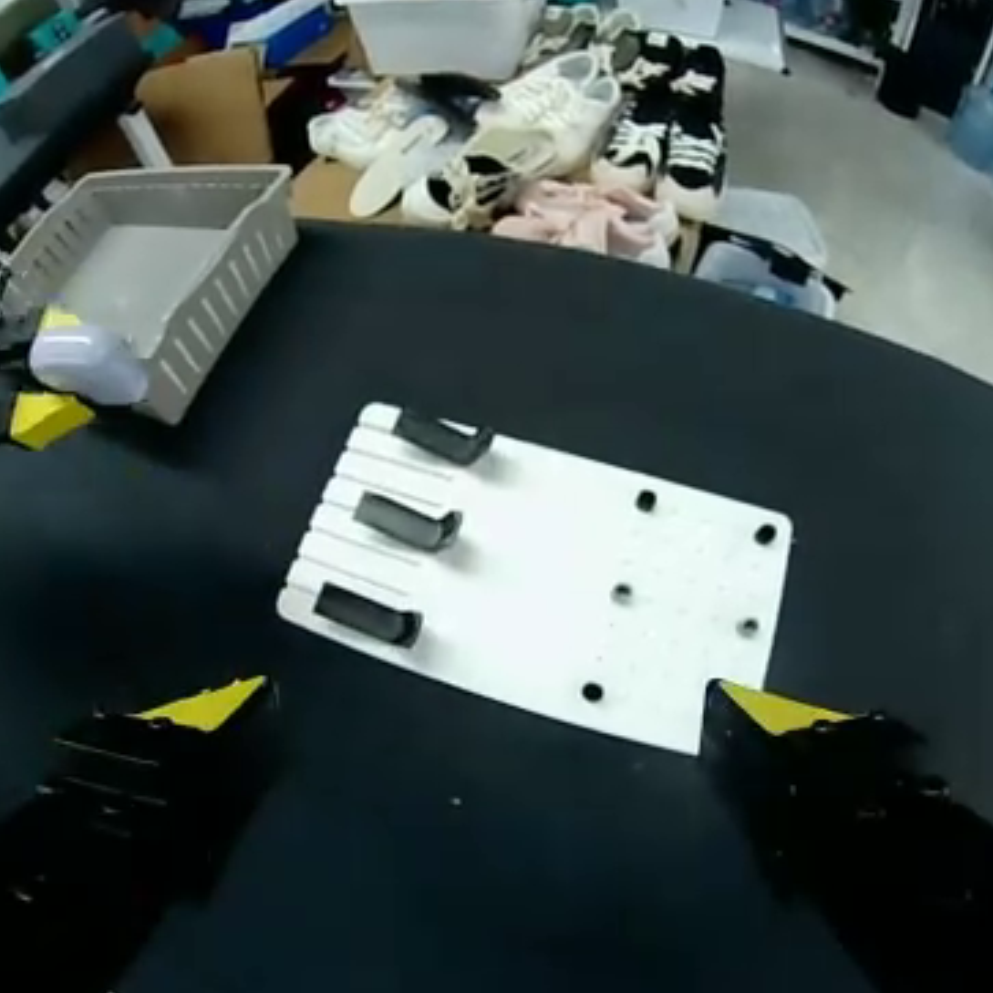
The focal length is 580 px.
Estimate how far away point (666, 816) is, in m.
0.28
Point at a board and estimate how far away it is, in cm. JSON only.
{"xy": [674, 614], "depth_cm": 32.2}
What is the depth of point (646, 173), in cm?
78.5
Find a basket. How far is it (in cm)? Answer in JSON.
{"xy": [173, 255], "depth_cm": 51.1}
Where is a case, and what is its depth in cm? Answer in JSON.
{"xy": [91, 362], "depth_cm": 18.3}
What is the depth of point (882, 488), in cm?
34.8
